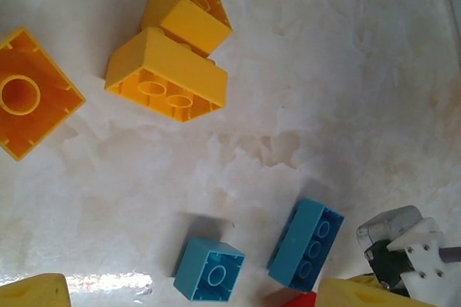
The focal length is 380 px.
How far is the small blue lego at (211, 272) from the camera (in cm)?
23.4
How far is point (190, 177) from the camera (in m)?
0.23
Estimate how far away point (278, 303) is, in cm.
30.4
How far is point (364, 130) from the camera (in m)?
0.32
